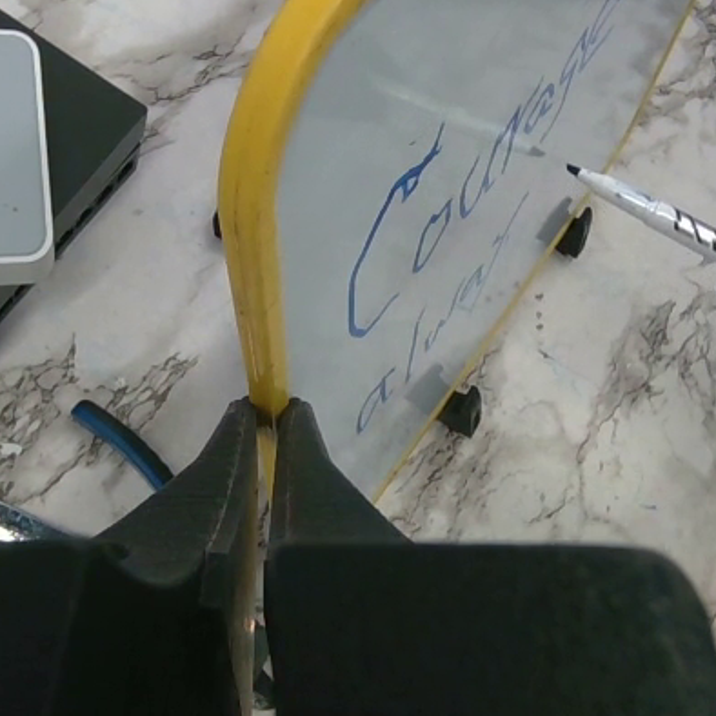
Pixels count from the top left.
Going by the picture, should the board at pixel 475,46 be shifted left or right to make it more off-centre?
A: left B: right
B
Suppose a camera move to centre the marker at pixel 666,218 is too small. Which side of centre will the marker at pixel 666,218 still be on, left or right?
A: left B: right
B
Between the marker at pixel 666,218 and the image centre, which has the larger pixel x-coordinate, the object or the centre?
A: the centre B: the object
B
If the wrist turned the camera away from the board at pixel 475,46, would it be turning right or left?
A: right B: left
B
